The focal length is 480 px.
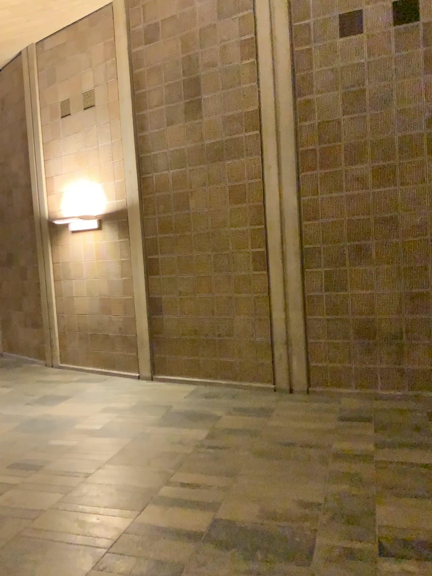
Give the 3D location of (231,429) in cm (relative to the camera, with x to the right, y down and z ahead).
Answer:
(15, 129, 414)

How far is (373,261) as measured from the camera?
4.80 meters

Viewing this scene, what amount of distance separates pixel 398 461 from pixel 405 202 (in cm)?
248

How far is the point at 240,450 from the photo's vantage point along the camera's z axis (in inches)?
146

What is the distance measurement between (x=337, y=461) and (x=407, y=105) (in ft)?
11.0

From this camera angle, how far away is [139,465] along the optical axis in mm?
3514

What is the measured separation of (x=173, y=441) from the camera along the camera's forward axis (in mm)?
3955

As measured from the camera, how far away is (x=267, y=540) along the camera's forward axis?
8.28 ft

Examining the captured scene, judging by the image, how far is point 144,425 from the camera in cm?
434

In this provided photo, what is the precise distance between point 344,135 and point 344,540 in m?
3.73

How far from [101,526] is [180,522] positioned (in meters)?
0.45

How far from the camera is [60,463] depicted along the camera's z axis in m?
3.62

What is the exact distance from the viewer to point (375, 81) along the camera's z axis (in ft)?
15.4

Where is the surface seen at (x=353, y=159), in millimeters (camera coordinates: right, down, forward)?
(1391, -1227, 4805)

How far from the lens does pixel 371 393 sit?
486cm

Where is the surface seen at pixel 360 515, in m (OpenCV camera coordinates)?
(0.82, 1.32, 2.70)

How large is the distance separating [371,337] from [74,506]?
10.5 feet
